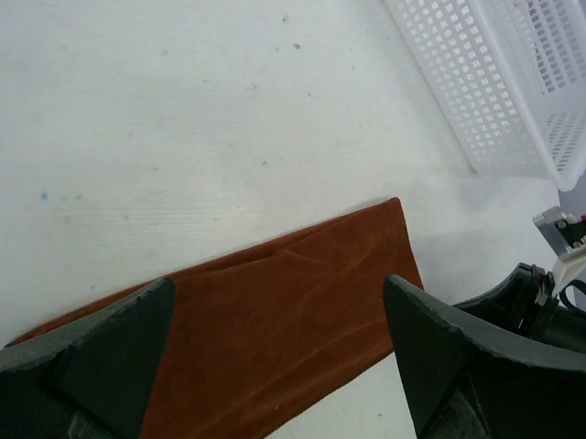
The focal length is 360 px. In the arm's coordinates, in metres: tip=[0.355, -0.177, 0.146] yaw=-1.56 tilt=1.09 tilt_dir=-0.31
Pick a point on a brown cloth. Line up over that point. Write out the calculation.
Brown cloth: pixel (279, 322)
Going straight down, the gripper lands at: (195, 280)
Offset right in the picture ≈ 0.069 m
Offset up in the picture ≈ -0.033 m
Picture right, in the arm's axes = (cos(yaw), sin(yaw)) = (cos(-1.56), sin(-1.56)) = (0.011, -1.000)
Picture up, in the arm's axes = (-sin(yaw), cos(yaw)) = (1.000, 0.011)
Move = offset right * picture right + offset up * picture up = 0.069 * (0.011, -1.000) + (-0.033) * (1.000, 0.011) = (-0.032, -0.069) m
Goal = tip + move = (0.355, -0.177) + (-0.032, -0.069) = (0.323, -0.246) m
Distance to move = sqrt((-0.032)^2 + (-0.069)^2) = 0.076 m
Lined up already (within 0.02 m)? 0.076 >= 0.02, so no
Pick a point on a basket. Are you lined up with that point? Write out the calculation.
Basket: pixel (501, 61)
Going straight down, the gripper lands at: (195, 280)
Offset right in the picture ≈ 0.269 m
Offset up in the picture ≈ 0.216 m
Picture right, in the arm's axes = (cos(yaw), sin(yaw)) = (cos(-1.56), sin(-1.56)) = (0.011, -1.000)
Picture up, in the arm's axes = (-sin(yaw), cos(yaw)) = (1.000, 0.011)
Move = offset right * picture right + offset up * picture up = 0.269 * (0.011, -1.000) + 0.216 * (1.000, 0.011) = (0.219, -0.267) m
Goal = tip + move = (0.355, -0.177) + (0.219, -0.267) = (0.574, -0.444) m
Distance to move = sqrt(0.219^2 + (-0.267)^2) = 0.345 m
Lined up (within 0.02 m)? 0.345 >= 0.02, so no
